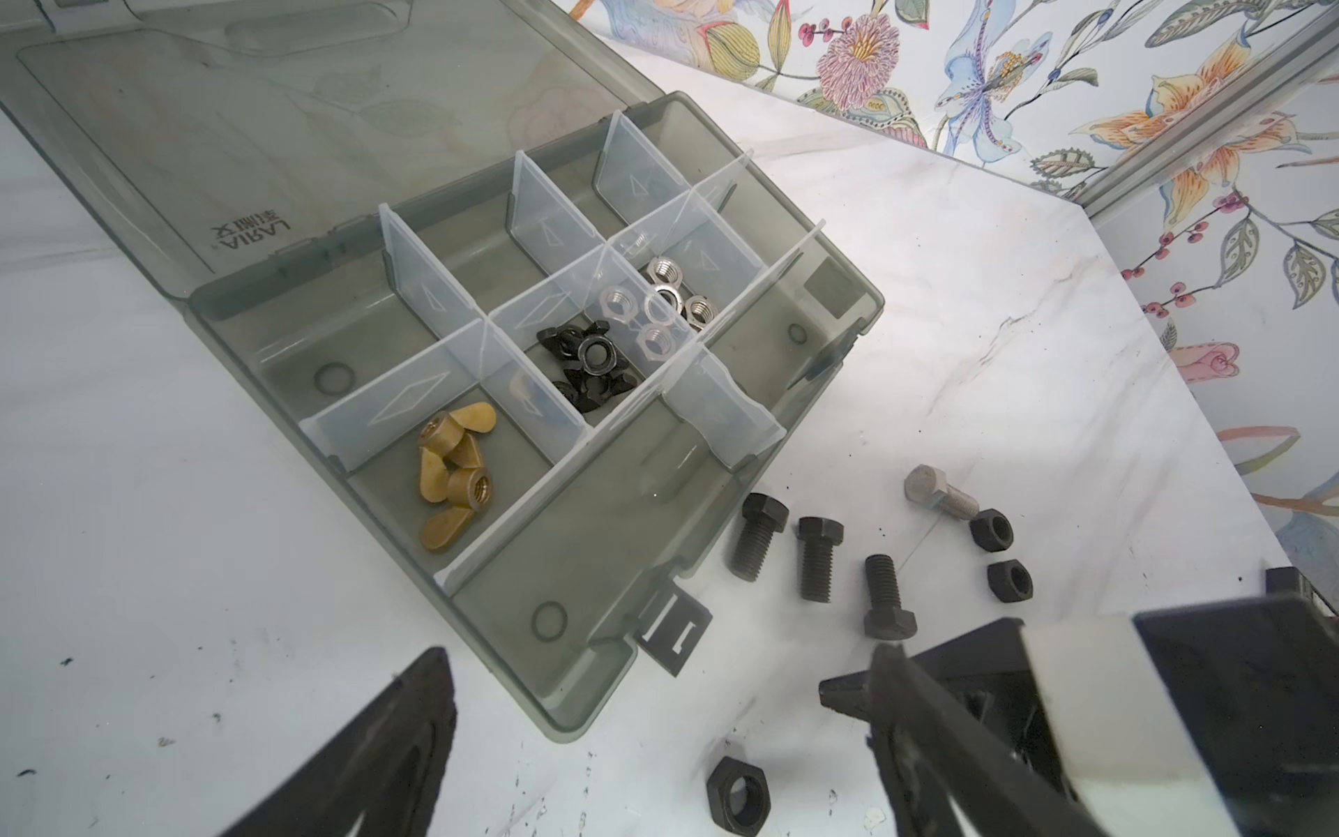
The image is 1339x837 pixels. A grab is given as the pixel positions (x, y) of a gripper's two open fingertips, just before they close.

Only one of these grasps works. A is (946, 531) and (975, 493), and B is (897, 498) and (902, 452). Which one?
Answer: A

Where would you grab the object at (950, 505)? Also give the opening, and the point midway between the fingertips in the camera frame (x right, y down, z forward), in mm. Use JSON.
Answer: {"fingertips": [[953, 478], [953, 538]], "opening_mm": 43, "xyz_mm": [200, 66, 324]}

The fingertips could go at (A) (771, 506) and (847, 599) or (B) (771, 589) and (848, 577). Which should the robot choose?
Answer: B

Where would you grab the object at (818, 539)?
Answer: [[795, 503], [822, 624]]

